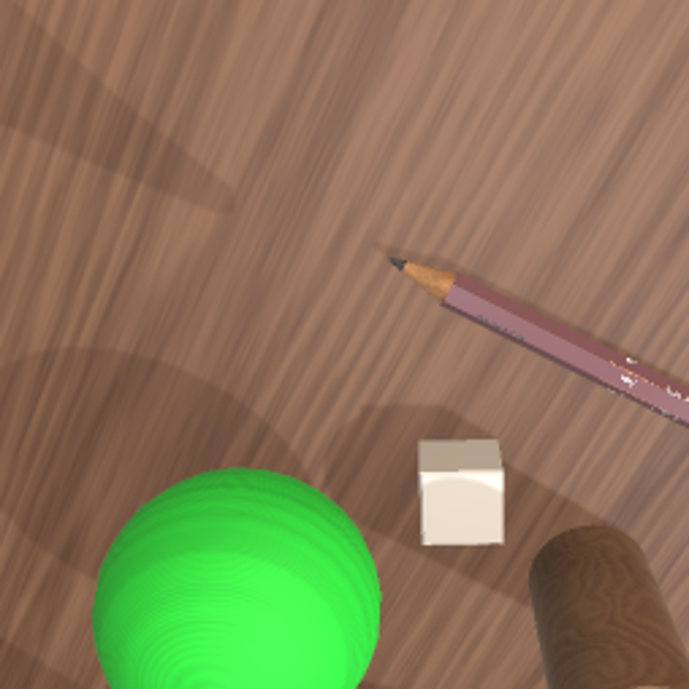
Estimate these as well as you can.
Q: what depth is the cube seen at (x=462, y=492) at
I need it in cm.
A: Maybe 21.6 centimetres.
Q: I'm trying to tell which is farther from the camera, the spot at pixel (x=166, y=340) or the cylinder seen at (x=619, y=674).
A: The more distant is the spot at pixel (x=166, y=340).
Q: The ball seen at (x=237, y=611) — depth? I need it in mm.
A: Approximately 183 millimetres.
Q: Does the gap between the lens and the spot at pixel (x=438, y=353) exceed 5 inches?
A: yes
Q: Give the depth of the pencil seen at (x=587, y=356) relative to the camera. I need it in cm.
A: Roughly 21.5 centimetres from the viewpoint.
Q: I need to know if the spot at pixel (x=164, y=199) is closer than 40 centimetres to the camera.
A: yes
